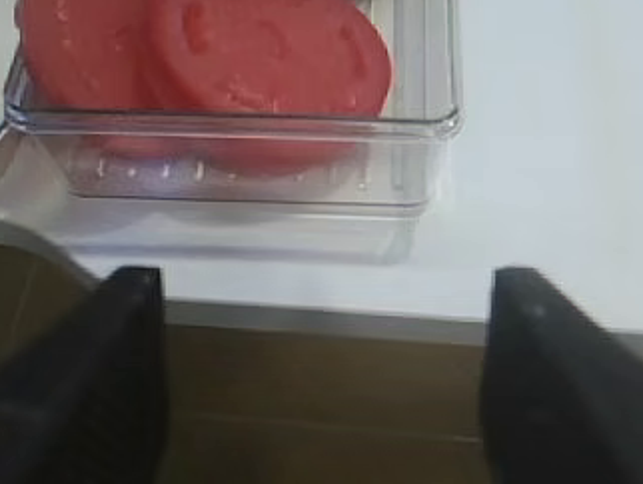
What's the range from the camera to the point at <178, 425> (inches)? 47.5 inches.
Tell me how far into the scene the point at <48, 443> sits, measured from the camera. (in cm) 7.9 centimetres.
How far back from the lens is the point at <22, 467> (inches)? 2.9 inches.
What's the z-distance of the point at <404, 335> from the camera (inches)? 12.0 inches.
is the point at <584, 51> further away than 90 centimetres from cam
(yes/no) No.
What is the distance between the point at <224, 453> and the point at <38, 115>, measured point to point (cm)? 95.7 centimetres.
